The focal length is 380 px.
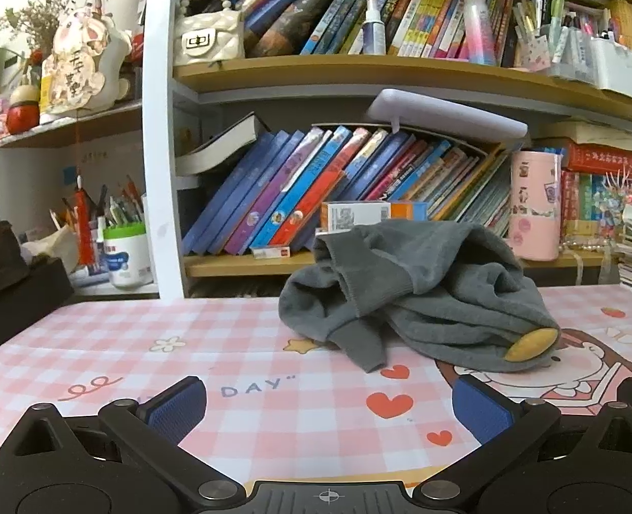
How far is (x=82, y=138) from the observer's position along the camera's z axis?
697mm

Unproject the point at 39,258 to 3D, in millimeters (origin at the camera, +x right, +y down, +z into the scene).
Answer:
(-463, -8, 513)

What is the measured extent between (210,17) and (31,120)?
1.242 ft

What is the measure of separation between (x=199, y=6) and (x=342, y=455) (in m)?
0.608

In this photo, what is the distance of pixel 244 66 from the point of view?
0.467m

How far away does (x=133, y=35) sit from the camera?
21.12 inches

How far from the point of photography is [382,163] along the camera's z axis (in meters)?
0.558

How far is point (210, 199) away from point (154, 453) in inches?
21.80

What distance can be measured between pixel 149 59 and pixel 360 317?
1.451 feet

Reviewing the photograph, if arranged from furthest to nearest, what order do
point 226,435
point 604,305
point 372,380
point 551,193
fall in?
point 551,193, point 604,305, point 372,380, point 226,435

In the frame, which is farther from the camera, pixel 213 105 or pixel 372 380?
pixel 213 105

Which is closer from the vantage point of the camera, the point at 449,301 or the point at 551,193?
the point at 449,301

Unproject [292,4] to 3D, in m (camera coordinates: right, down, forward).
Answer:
(-0.040, -0.398, 0.500)

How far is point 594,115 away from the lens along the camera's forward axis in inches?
21.37

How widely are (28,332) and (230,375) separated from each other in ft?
1.072

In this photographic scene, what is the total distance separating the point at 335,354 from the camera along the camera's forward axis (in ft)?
1.095

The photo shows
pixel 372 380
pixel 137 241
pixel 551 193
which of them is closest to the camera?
pixel 372 380

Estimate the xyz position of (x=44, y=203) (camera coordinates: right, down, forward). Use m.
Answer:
(-0.613, -0.134, 0.693)

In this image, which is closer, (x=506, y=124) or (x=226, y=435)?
(x=226, y=435)

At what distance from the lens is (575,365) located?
0.889 feet

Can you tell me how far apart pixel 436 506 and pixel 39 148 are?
93.6 cm

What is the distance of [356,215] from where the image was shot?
0.508 meters

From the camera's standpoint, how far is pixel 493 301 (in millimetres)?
281
